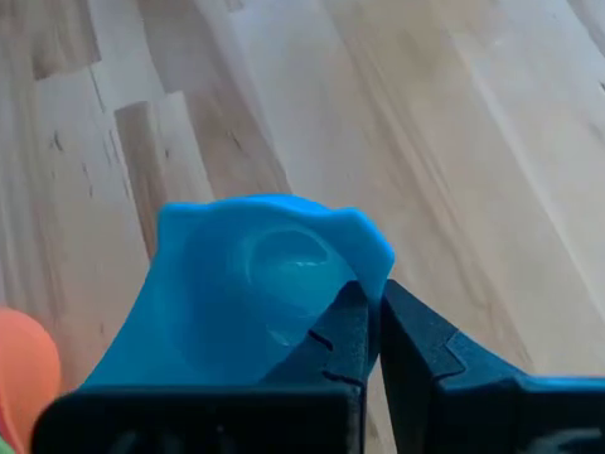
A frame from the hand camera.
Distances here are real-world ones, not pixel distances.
As the crow flies, the spot at column 91, row 104 to the spot at column 376, row 114 is 181 millimetres.
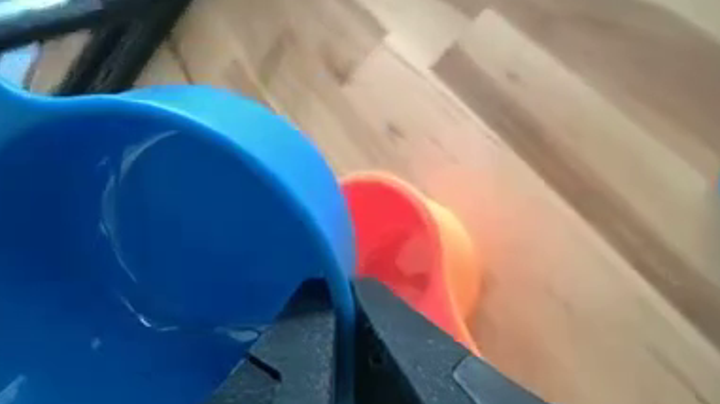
As the crow flies, the spot at column 488, row 72 to the spot at column 412, row 250 is 103 millimetres.
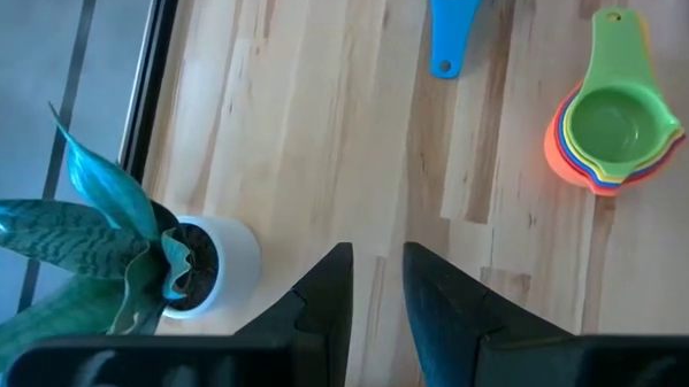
As the crow flies, the spot at column 194, row 299 to the spot at column 565, row 147 is 344 millimetres.
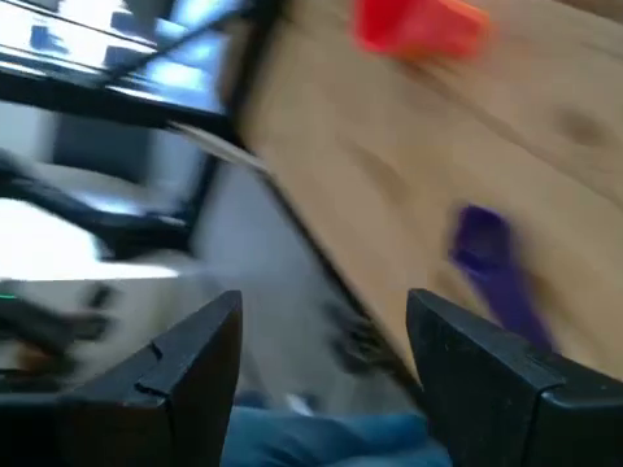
As the crow flies, the spot at column 527, row 208 to the spot at column 388, row 362 is 195 millimetres.
